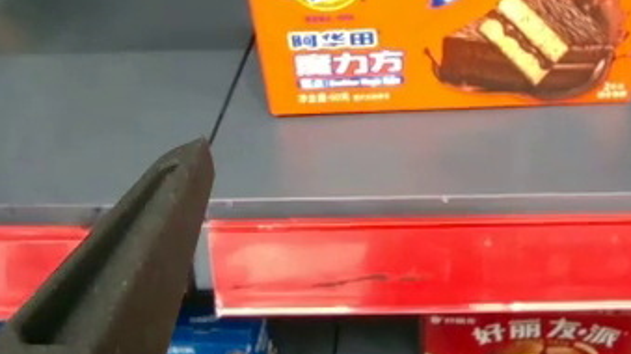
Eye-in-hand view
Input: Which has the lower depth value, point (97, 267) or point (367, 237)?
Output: point (97, 267)
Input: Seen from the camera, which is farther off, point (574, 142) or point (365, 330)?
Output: point (365, 330)
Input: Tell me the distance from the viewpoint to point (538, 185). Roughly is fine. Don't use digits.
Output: twenty-four centimetres
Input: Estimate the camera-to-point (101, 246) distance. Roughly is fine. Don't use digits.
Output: ten centimetres
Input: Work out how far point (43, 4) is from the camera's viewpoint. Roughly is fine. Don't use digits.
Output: forty-five centimetres
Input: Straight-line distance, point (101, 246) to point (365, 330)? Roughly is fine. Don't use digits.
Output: sixty-two centimetres
